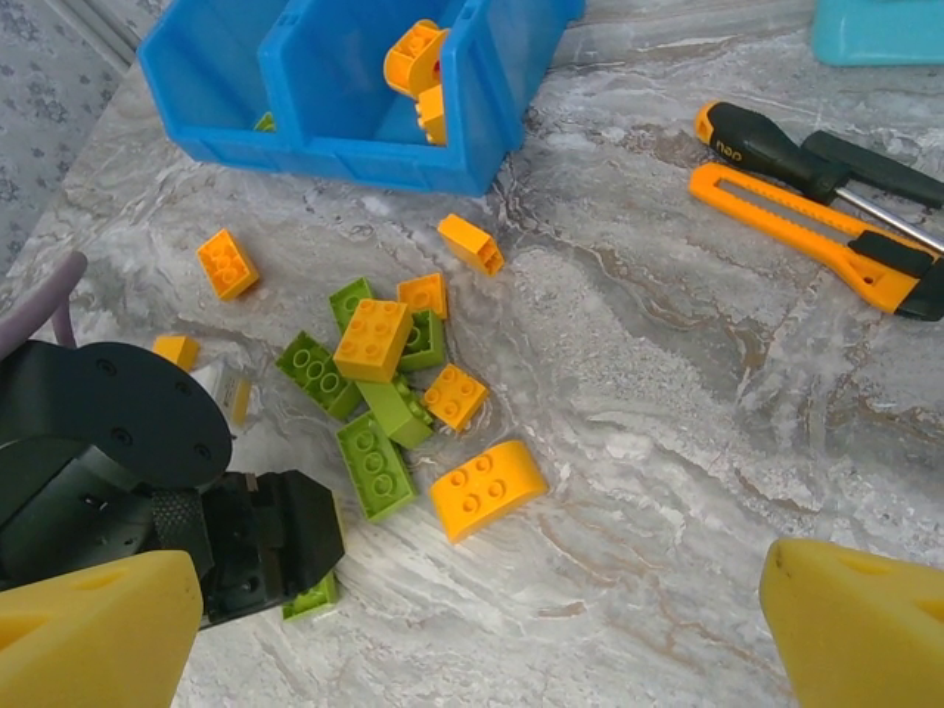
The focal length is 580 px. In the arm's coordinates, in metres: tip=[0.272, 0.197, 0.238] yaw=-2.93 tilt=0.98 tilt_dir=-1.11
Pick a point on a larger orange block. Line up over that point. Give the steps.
Larger orange block: pixel (483, 490)
Spot straight below the gripper: (640, 628)
Offset right in the picture ≈ -0.071 m
Offset up in the picture ≈ 0.070 m
Picture right, in the arm's axes = (cos(yaw), sin(yaw)) = (cos(-2.93), sin(-2.93)) = (-0.978, -0.210)
Picture up, in the arm's axes = (-sin(yaw), cos(yaw)) = (0.210, -0.978)
Move = offset right · picture right + offset up · picture up = -0.071 · (-0.978, -0.210) + 0.070 · (0.210, -0.978) = (0.084, -0.054) m
Goal = tip + move = (0.272, 0.197) + (0.084, -0.054) = (0.356, 0.143) m
Length of the move = √(0.084² + (-0.054)²) = 0.100 m
Lined up before the move (within 0.02 m)? 0.100 ≥ 0.02, so no
